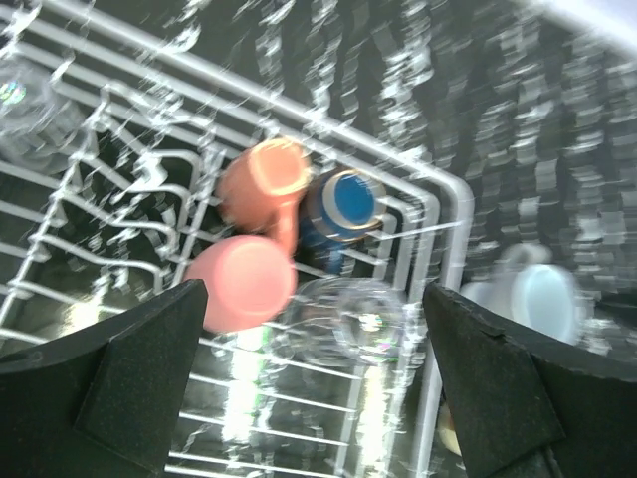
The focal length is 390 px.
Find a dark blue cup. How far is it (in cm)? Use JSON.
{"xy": [341, 208], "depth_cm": 31.2}
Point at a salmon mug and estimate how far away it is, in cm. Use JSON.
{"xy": [262, 188], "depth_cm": 28.2}
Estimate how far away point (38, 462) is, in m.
0.064
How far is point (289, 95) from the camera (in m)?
0.430
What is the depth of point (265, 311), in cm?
25.4
